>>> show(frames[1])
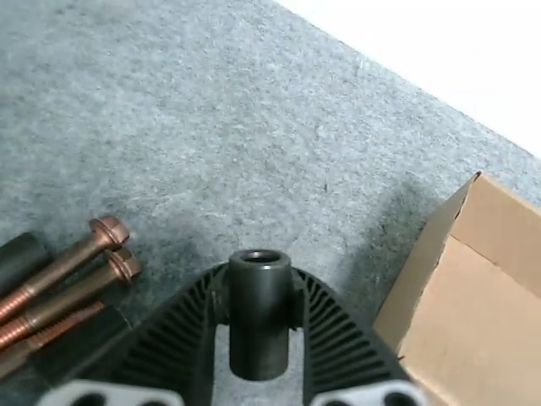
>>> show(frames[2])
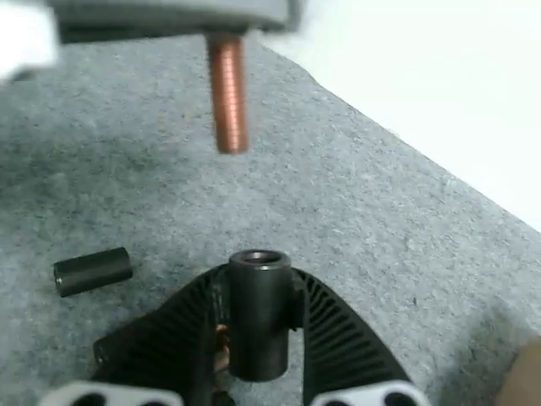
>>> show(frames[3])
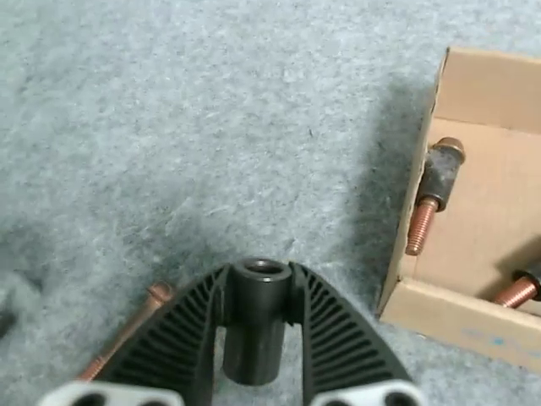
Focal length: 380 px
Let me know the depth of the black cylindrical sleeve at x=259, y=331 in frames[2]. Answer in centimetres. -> Approx. 11.0 centimeters.
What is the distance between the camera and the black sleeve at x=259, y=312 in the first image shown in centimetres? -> Approx. 10.9 centimeters.
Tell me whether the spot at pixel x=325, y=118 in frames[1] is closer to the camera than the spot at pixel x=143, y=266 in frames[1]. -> No.
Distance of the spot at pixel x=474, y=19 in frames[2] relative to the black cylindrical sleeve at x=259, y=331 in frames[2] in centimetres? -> Approx. 37.8 centimeters.
